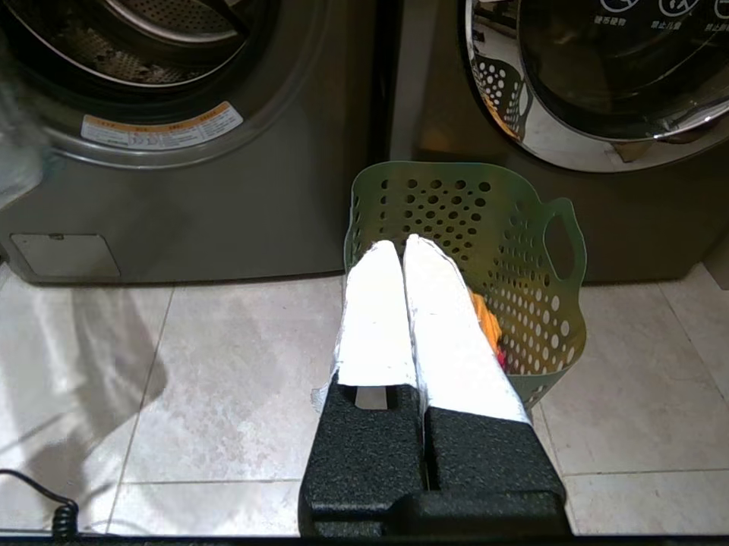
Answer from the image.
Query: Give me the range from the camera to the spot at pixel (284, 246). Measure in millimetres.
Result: 942 mm.
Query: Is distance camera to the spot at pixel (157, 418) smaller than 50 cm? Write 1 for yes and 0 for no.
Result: 0
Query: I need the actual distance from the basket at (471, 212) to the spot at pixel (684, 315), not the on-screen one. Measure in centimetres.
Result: 54.7 cm.
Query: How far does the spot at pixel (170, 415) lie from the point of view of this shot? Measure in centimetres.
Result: 80.7 cm.
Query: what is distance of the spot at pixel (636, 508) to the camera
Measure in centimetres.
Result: 75.3 cm.
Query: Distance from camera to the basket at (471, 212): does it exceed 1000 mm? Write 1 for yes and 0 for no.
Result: 0
